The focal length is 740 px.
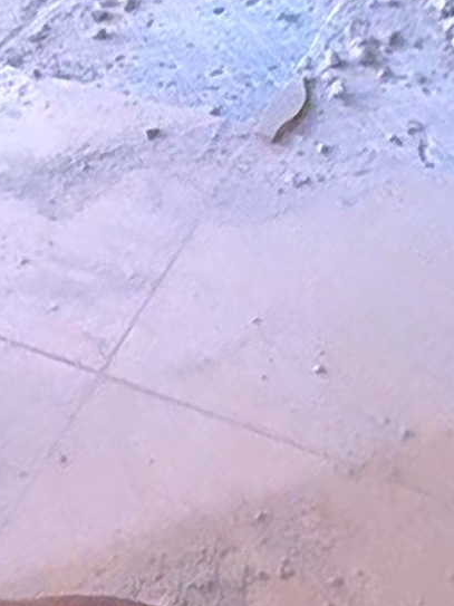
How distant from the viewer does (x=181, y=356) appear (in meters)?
0.653

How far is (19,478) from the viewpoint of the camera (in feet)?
1.881

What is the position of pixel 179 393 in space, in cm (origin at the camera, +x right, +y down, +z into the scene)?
(-4.1, 7.6, 62.7)

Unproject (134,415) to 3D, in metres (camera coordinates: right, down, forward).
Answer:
(-0.076, 0.092, 0.610)

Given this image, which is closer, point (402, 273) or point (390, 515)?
point (390, 515)

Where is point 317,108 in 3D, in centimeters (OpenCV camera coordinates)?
(11.0, -23.8, 90.1)

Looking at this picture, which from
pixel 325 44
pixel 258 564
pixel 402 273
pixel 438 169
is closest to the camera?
pixel 258 564

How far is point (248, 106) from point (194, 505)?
20.75 inches

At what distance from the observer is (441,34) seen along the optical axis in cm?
101.5

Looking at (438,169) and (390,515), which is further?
(438,169)

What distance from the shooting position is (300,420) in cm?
61.4

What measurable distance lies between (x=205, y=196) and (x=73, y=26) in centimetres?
41.9

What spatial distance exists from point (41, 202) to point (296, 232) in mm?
274

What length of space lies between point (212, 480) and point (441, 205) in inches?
15.63

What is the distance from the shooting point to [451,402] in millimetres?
624

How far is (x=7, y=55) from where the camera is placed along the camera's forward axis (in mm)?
982

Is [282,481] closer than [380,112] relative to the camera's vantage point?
Yes

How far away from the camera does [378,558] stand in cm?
54.0

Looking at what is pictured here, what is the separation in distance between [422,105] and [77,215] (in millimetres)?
450

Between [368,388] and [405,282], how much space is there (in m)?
0.129

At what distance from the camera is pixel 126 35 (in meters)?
1.020

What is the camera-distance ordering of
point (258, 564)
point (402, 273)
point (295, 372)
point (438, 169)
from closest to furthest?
point (258, 564), point (295, 372), point (402, 273), point (438, 169)

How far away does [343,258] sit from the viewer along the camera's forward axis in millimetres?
726
